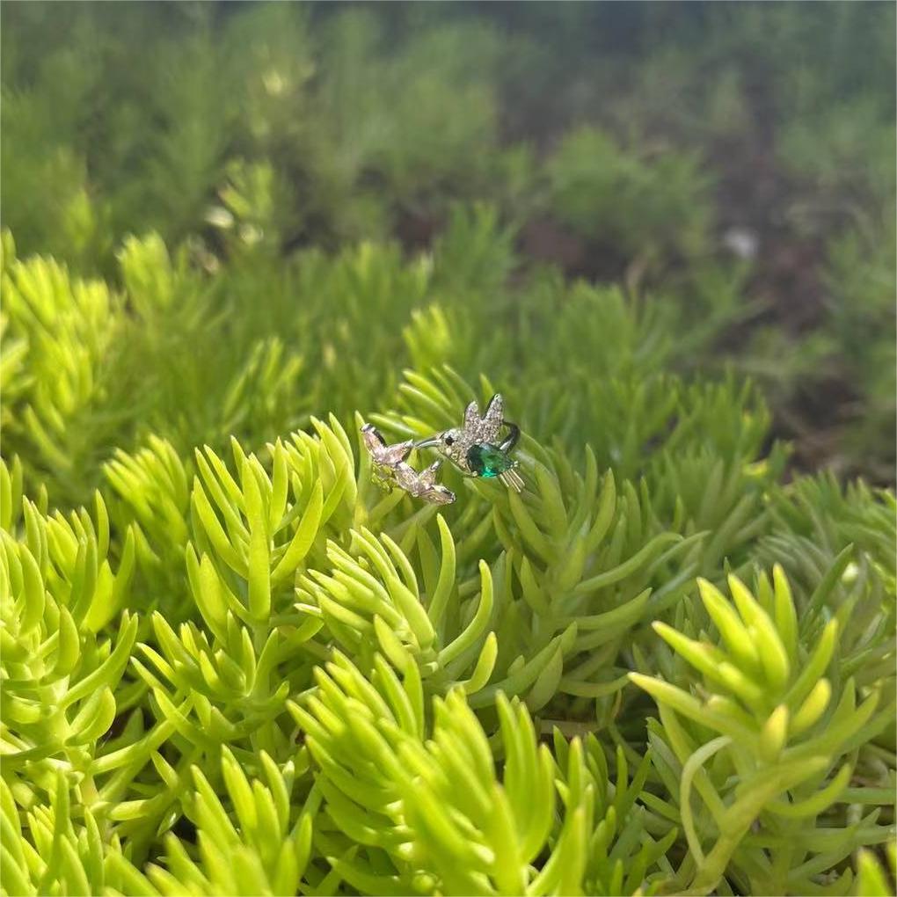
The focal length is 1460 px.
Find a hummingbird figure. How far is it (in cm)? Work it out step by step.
Position in the image: (482, 444)
Endpoints: (446, 430), (522, 478)
Size in pixels = sqrt((522 - 446)**2 + (478 - 430)**2) = 90 px
Actual size ~ 1.2 cm
Distance from the camera = focal length * actual size / size in pixels = 1460 * 1.2 / 90 = 19.5 cm
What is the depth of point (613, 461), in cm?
23.3
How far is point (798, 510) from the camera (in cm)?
22.7
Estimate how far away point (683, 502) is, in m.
0.222
